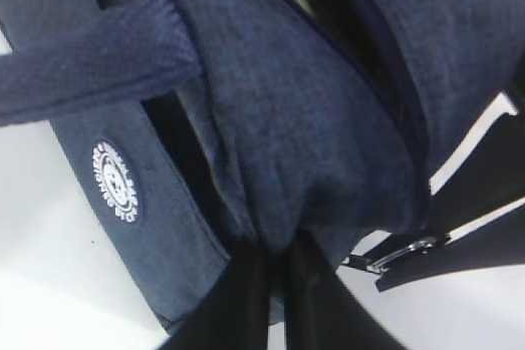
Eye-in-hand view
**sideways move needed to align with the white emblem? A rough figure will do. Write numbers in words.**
left by two inches

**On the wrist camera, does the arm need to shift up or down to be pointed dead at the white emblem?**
up

